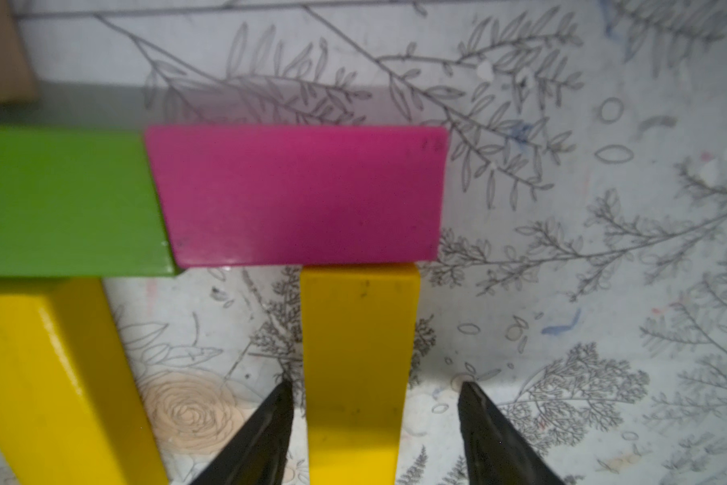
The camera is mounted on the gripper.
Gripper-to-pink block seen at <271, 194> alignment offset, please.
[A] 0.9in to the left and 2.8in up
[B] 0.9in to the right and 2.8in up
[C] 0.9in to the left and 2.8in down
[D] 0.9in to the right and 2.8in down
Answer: [A]
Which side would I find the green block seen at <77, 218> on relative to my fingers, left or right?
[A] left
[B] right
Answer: [A]
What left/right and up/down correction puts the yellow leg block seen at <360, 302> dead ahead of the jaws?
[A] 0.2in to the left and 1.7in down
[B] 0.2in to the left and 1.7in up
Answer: [B]
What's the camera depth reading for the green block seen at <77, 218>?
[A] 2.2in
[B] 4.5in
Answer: [A]
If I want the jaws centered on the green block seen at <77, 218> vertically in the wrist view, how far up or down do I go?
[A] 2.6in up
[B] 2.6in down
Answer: [A]
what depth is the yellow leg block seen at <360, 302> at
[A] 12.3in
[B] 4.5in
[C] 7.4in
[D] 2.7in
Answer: [D]
